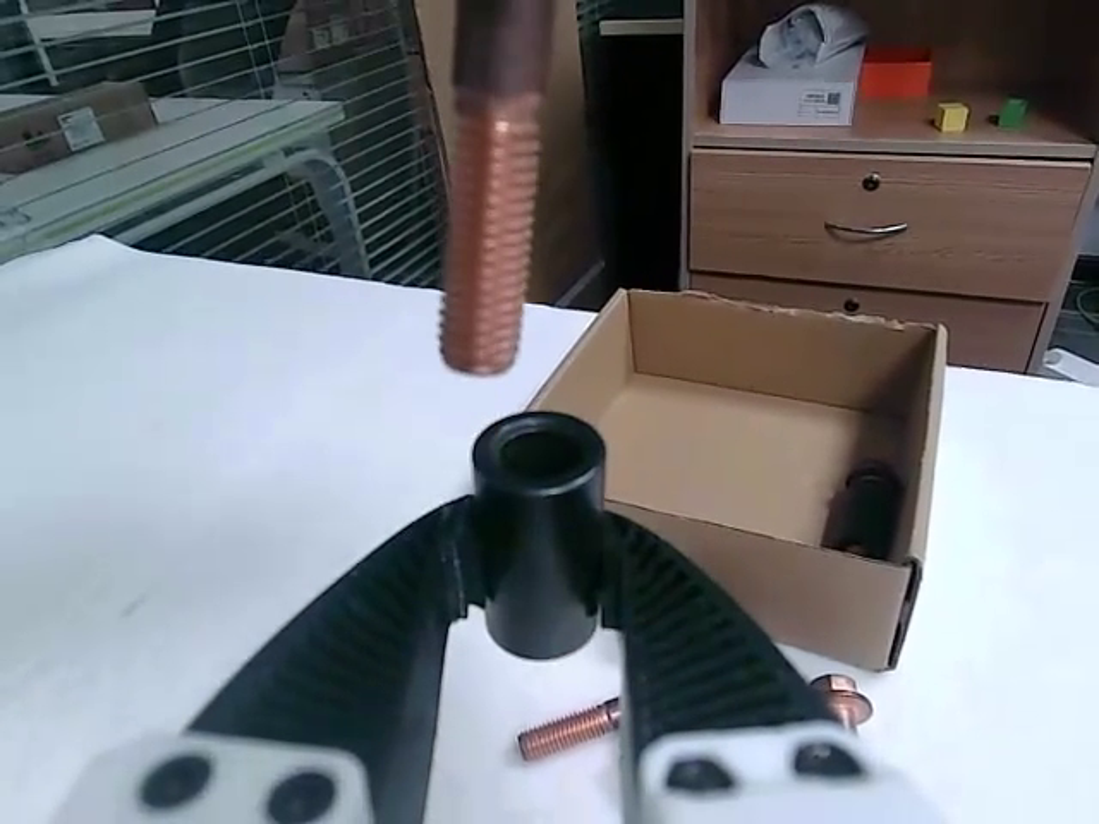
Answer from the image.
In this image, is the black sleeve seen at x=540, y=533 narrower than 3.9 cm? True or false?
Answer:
true
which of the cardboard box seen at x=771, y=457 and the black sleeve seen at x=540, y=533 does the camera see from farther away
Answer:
the cardboard box
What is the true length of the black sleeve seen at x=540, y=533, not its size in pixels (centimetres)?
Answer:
Around 4.2 cm, longest side.
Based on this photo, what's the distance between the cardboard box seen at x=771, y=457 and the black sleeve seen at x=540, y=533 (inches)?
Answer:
roughly 10.3 in
